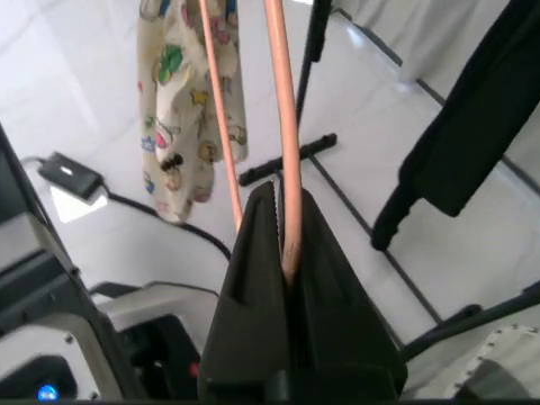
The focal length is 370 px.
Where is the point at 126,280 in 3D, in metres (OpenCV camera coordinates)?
(-0.436, 0.237, 1.073)

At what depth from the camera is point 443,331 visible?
3.032 feet

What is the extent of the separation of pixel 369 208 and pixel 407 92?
589mm

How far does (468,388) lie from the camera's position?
0.849 metres

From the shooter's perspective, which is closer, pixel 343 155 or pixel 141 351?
pixel 141 351

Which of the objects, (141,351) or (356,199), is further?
(356,199)

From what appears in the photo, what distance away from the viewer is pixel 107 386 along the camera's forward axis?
33.0 cm

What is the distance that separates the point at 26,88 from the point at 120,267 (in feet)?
3.006

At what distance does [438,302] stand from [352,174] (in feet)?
1.619

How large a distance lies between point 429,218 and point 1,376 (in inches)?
47.92

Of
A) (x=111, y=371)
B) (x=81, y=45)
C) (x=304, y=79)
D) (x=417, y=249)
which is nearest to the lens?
(x=111, y=371)

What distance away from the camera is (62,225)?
1.139 meters

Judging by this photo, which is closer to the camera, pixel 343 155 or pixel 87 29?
pixel 343 155

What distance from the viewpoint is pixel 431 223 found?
1.242 metres

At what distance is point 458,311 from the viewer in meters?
1.096

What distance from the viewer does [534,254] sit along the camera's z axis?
3.921ft

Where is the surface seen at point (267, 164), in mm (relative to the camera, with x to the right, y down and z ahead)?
(-14, -131, 1270)

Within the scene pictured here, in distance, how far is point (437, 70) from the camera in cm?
147.2

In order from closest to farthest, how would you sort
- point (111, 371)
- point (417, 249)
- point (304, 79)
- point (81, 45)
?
1. point (111, 371)
2. point (304, 79)
3. point (417, 249)
4. point (81, 45)

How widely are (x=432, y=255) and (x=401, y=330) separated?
0.268 m

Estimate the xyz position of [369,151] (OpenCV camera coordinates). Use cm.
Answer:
(36.5, -19.0, 137.5)

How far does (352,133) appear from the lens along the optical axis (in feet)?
4.636

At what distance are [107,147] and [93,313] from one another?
1.067m
